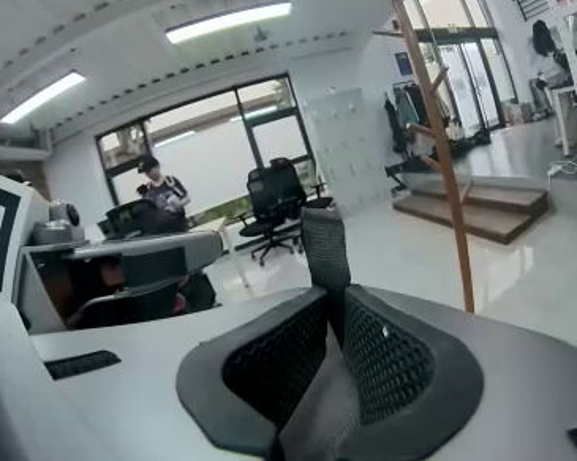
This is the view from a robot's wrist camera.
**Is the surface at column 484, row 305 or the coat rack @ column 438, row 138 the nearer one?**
coat rack @ column 438, row 138

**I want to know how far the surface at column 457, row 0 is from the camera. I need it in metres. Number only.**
3.05

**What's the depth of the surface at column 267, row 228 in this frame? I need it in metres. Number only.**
3.04

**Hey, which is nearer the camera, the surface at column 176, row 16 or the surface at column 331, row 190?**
surface at column 176, row 16

